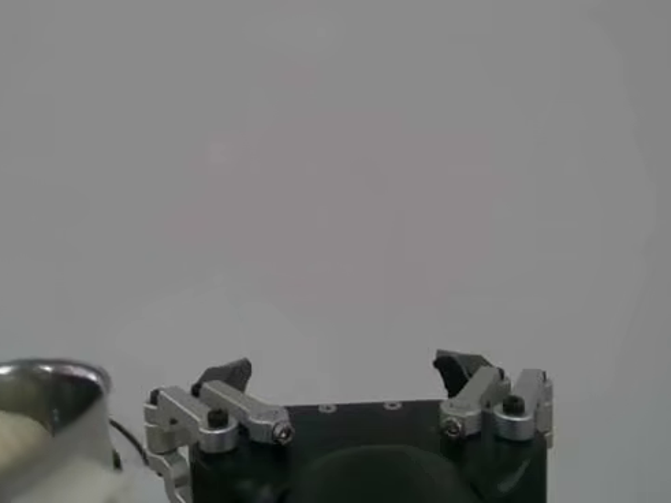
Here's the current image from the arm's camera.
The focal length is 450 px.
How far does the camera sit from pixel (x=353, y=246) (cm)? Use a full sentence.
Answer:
The photo places pixel (x=353, y=246) at a depth of 48.5 cm.
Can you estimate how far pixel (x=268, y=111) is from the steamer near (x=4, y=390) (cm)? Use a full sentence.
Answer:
The segment joining the steamer near (x=4, y=390) and pixel (x=268, y=111) has a length of 38.5 cm.
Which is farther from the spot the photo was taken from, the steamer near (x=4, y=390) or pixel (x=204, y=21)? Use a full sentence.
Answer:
In this photo, of the steamer near (x=4, y=390) and pixel (x=204, y=21), the more distant one is pixel (x=204, y=21).
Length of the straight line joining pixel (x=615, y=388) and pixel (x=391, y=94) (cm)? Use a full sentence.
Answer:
Measured point to point, pixel (x=615, y=388) and pixel (x=391, y=94) are 35.2 cm apart.
